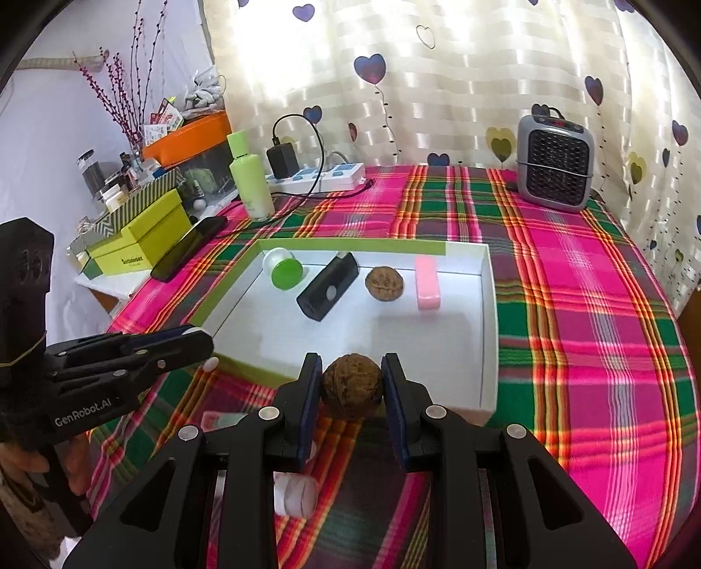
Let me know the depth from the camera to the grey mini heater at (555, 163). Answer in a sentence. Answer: The scene depth at the grey mini heater at (555, 163) is 0.245m.
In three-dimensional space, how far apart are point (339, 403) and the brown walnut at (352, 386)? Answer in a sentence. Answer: The brown walnut at (352, 386) lies at a distance from point (339, 403) of about 0.009m.
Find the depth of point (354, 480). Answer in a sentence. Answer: In camera coordinates, point (354, 480) has a depth of 0.132m.
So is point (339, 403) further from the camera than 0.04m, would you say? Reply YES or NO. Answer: YES
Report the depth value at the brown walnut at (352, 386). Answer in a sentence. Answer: From where the picture was taken, the brown walnut at (352, 386) is about 0.103m away.
